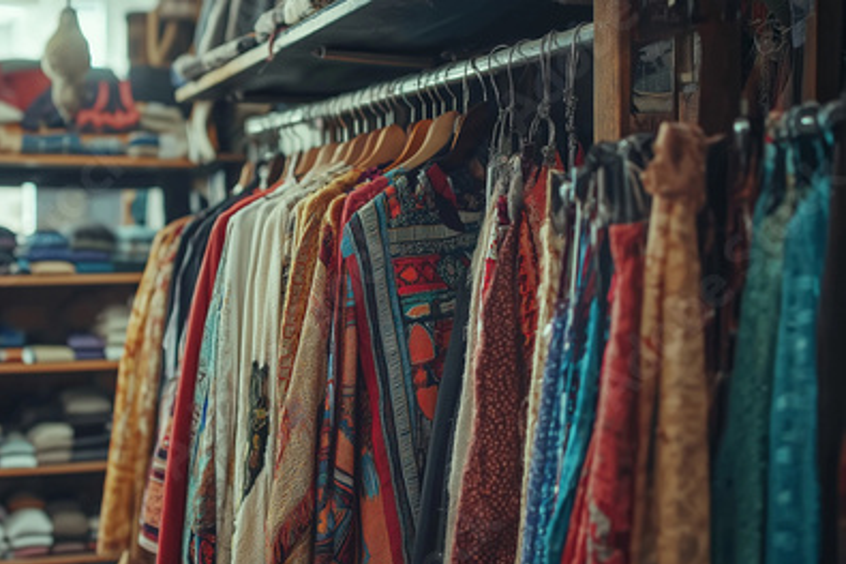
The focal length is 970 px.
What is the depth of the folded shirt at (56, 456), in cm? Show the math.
Edges: (36, 457), (72, 454)
Actual size ~ 10.6 cm
Apparent size = sqrt((72 - 36)**2 + (457 - 454)**2) = 36 px
Depth = focal length * actual size / apparent size = 970 * 10.6 / 36 = 285.6 cm
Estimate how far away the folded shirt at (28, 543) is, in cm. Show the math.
Edges: (9, 543), (53, 541)
Actual size ~ 12.7 cm
Apparent size = sqrt((53 - 9)**2 + (543 - 541)**2) = 44 px
Depth = focal length * actual size / apparent size = 970 * 12.7 / 44 = 280.0 cm
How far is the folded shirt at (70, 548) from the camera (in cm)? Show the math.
Edges: (52, 548), (89, 546)
Actual size ~ 11.0 cm
Apparent size = sqrt((89 - 52)**2 + (548 - 546)**2) = 37 px
Depth = focal length * actual size / apparent size = 970 * 11.0 / 37 = 288.4 cm
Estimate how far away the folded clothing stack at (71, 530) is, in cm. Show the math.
Edges: (70, 501), (70, 552)
Actual size ~ 15.1 cm
Apparent size = 552 - 501 = 51 px
Depth = focal length * actual size / apparent size = 970 * 15.1 / 51 = 287.2 cm
